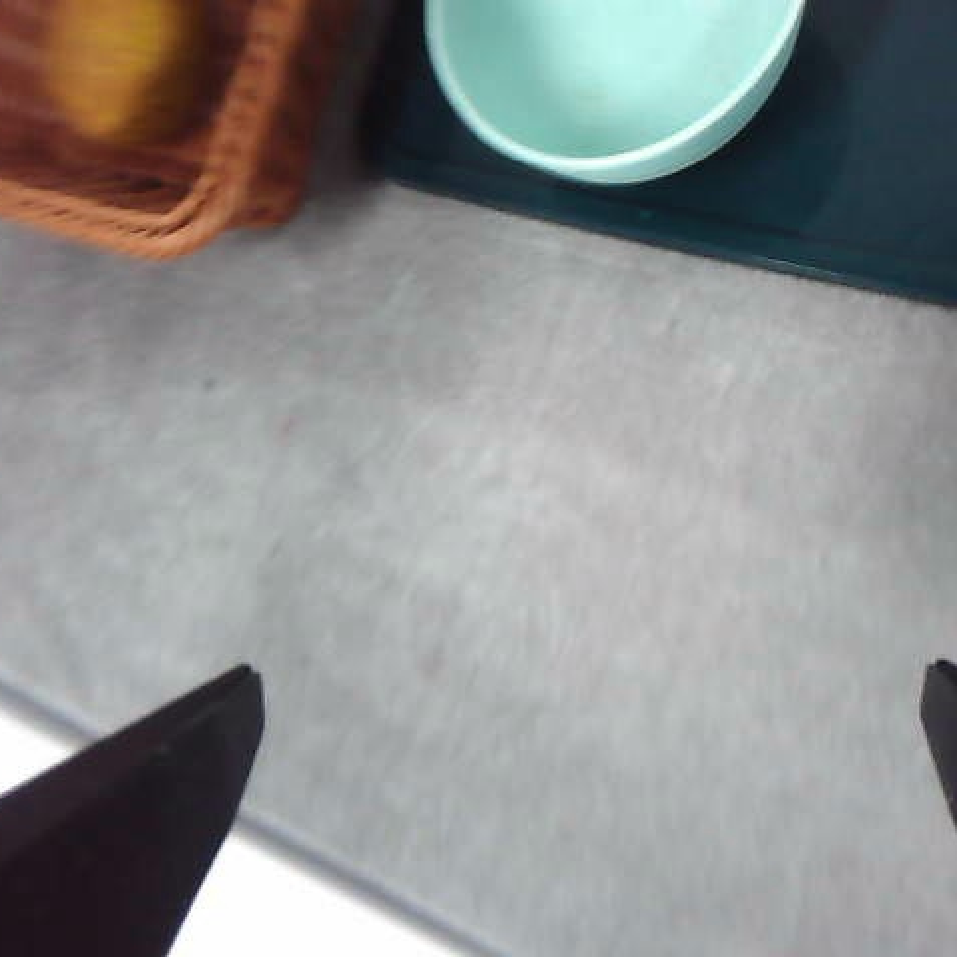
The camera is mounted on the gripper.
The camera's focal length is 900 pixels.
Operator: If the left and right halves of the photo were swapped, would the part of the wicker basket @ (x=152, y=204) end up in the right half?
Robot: yes
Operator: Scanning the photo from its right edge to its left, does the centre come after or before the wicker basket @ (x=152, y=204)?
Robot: before
